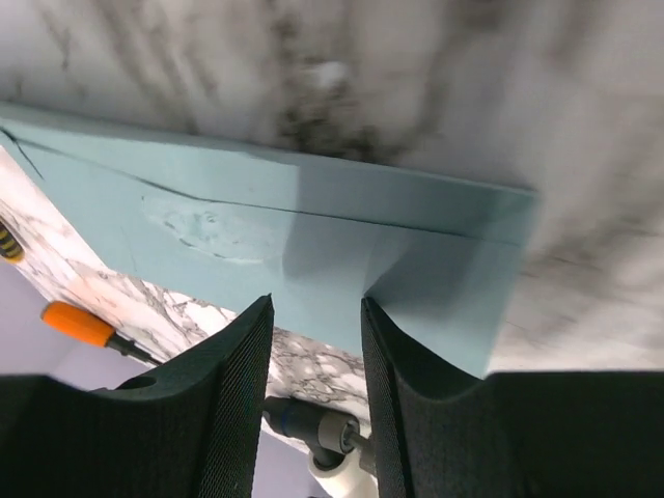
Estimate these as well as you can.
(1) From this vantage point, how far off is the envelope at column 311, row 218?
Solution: approximately 5in
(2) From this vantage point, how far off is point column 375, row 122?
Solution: approximately 4in
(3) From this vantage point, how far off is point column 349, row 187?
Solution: approximately 4in
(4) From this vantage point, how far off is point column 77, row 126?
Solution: approximately 6in
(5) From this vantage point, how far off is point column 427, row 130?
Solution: approximately 3in
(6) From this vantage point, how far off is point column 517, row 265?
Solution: approximately 4in
